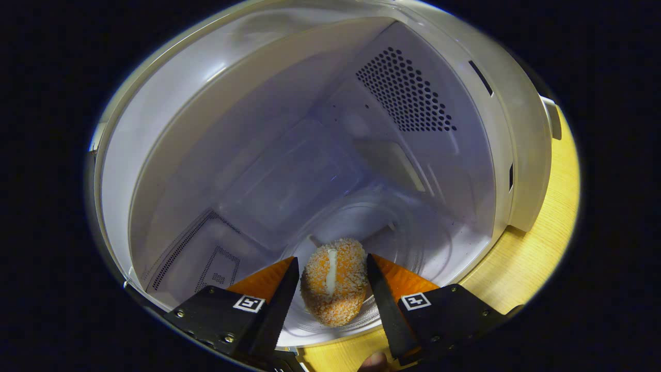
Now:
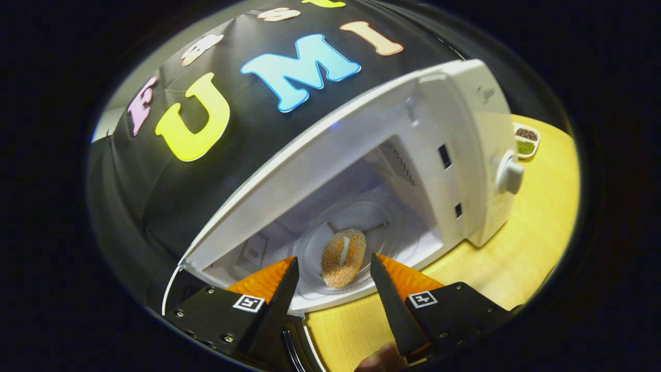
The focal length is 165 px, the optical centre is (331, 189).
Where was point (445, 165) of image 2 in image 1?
[488, 90]
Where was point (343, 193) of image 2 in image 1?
[328, 196]
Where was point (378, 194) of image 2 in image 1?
[374, 190]
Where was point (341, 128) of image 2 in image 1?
moved
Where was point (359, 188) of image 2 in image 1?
[347, 187]
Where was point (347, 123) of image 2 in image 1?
moved
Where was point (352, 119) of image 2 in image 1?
moved
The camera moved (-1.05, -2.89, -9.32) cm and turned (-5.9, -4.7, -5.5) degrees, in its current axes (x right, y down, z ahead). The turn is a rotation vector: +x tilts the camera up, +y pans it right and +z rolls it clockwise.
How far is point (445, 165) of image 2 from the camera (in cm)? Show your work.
In image 1: (488, 90)
Lens distortion: too large to triangulate
Estimated depth ≈ 11.6 cm
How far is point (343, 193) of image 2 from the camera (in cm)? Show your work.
In image 1: (328, 196)
Lens distortion: small
Corrected for the turn = (328, 196) rotated by (5.9, 4.7, 5.5) degrees = (342, 179)
Disparity in y = 179 - 193 = -14 px
Pixels from centre = 179 - 189 = -10 px
Depth = (focal length * move down - pixels from centre * move ahead) / disparity = (165 * (-2.89) - (-10) * (-9.32)) / (-14) = (-476.85 - 93.2) / (-14) = -570.05 / (-14) = 40.7 cm
